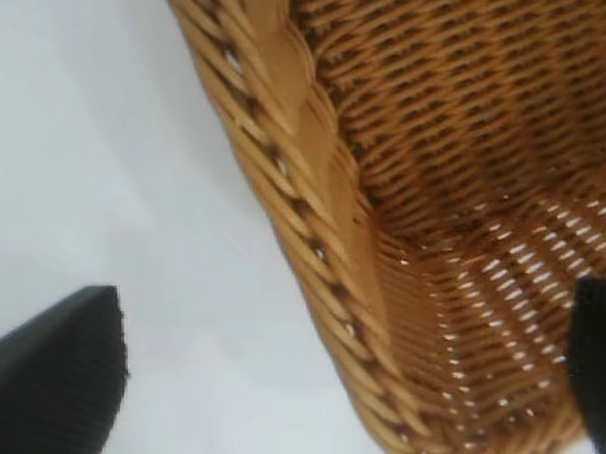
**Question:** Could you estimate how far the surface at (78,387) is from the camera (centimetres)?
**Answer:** 10.9cm

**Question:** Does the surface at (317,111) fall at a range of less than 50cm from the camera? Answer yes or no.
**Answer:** yes

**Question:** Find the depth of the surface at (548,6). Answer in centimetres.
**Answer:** 24.1cm

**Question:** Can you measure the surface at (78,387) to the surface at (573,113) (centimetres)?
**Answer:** 21.2cm

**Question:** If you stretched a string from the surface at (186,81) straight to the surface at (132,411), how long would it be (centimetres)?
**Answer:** 12.6cm

